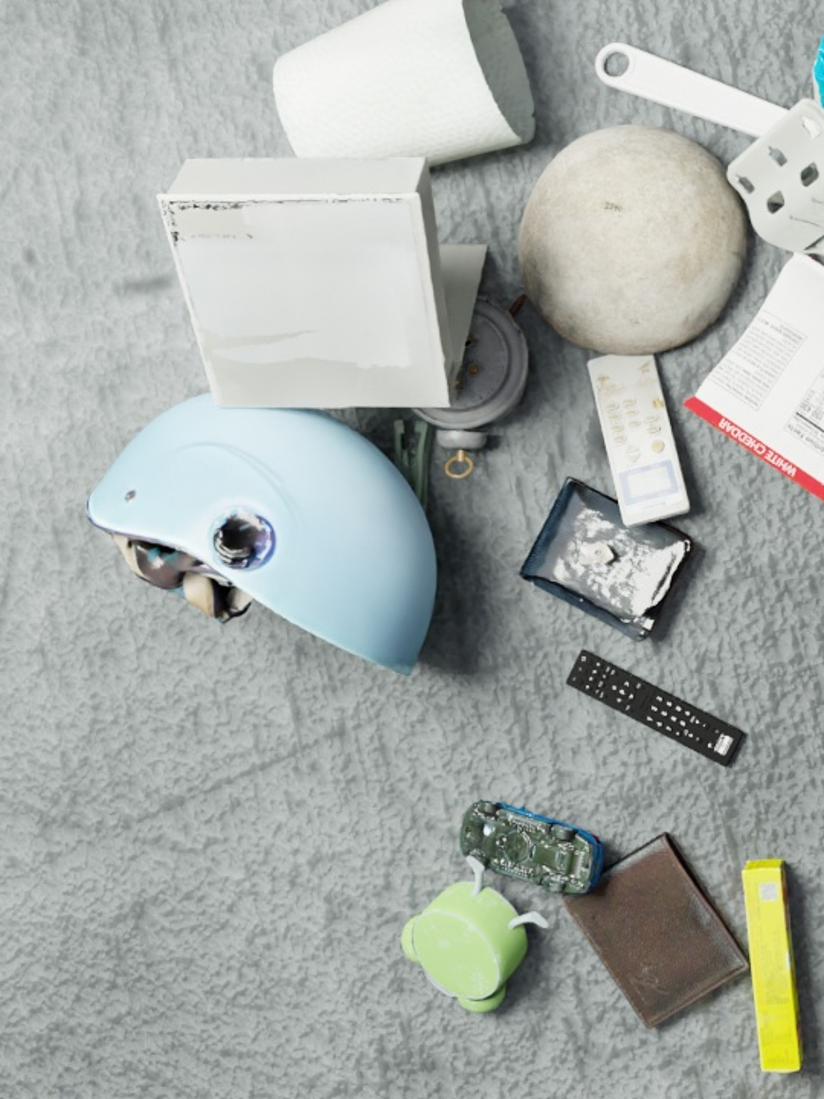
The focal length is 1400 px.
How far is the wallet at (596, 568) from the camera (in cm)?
106.8
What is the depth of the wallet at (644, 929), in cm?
105.9
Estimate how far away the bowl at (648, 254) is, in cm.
103.8
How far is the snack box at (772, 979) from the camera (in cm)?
103.5
